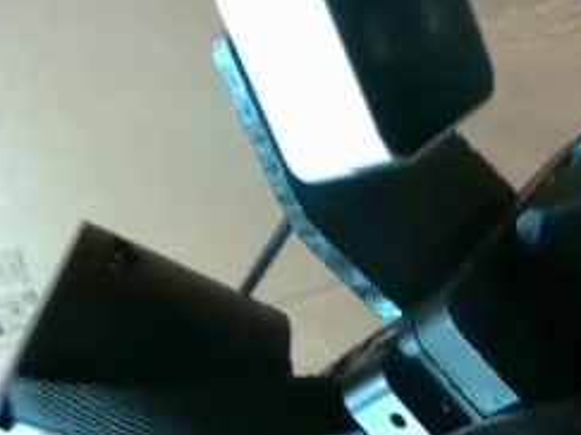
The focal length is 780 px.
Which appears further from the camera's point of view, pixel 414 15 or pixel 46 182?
pixel 46 182

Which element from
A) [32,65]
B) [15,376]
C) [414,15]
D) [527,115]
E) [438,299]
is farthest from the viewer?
[32,65]

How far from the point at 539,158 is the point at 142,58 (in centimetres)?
44.9

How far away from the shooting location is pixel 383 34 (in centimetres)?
13.1

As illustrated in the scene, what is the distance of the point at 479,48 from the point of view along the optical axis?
153mm

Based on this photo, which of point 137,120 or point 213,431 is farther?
point 137,120

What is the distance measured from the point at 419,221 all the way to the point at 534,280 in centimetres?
3.2

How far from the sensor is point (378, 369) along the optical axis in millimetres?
119

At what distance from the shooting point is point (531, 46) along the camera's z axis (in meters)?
0.513

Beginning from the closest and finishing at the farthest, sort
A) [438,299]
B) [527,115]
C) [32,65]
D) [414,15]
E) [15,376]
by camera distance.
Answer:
[438,299], [414,15], [15,376], [527,115], [32,65]

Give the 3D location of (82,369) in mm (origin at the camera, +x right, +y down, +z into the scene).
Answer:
(-44, 33, 169)

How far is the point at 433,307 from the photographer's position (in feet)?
0.376

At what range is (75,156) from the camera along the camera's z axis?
33.68 inches

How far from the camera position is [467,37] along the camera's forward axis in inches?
5.89

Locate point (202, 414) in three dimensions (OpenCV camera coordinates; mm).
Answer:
(-20, 44, 175)

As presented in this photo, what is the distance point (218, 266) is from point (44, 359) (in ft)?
2.289

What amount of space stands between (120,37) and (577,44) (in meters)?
0.549

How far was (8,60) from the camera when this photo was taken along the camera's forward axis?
2.785 feet

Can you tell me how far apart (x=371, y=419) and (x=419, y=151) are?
45mm

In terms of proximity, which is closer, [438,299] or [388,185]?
[438,299]

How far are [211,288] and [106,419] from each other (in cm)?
4.0

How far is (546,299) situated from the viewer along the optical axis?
121 mm

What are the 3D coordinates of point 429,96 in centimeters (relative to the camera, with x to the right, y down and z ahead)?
(2.5, -2.1, 13.7)
